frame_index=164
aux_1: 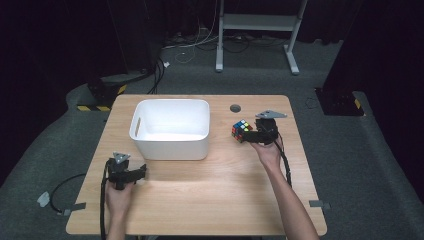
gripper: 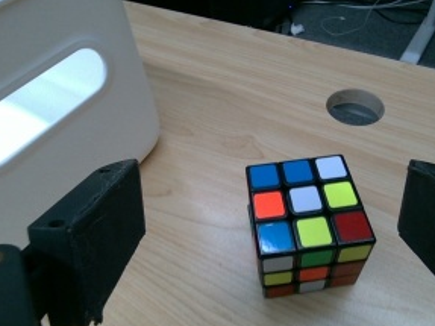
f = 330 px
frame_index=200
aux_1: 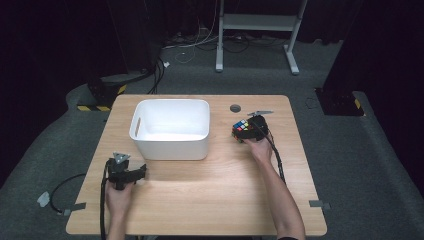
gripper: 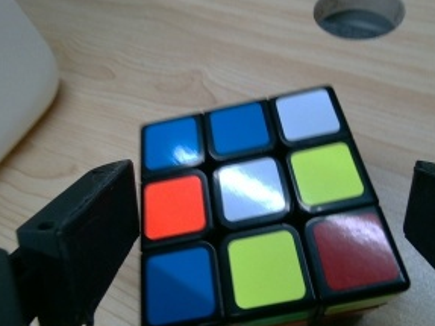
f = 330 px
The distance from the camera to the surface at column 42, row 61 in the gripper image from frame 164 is 163 millimetres.
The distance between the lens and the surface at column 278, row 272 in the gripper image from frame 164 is 162 millimetres.
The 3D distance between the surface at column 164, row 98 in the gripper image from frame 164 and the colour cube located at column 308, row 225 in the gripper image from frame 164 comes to 219 millimetres.
